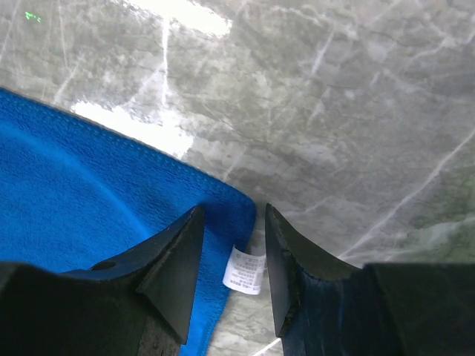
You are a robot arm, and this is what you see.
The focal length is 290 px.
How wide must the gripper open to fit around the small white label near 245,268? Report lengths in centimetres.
2.0 centimetres.
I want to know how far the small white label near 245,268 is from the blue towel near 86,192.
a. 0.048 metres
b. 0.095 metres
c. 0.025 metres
b
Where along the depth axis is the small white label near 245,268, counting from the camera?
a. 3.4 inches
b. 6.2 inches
b
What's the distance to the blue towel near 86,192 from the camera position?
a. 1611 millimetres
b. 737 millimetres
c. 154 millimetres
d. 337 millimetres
c
